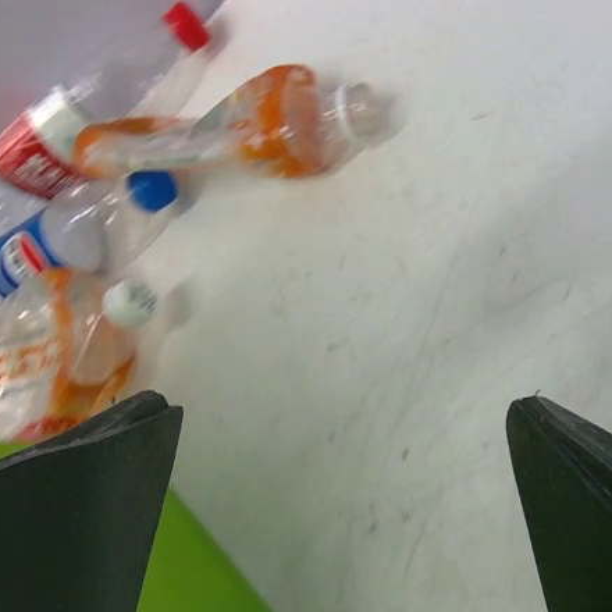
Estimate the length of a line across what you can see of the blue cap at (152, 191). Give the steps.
Real size ≈ 3.1 cm
Edge pixels: (130, 191), (177, 191)
Size in pixels = 177 - 130 = 47 px
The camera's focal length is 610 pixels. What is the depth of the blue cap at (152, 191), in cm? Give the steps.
Depth = focal length · real size / size in pixels = 610 · 3.1 / 47 = 40.2 cm
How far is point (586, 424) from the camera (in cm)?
11.9
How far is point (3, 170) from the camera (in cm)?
44.0
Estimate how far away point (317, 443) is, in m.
0.331
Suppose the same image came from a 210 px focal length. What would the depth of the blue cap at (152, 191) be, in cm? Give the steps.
Depth = focal length · real size / size in pixels = 210 · 3.1 / 47 = 13.9 cm
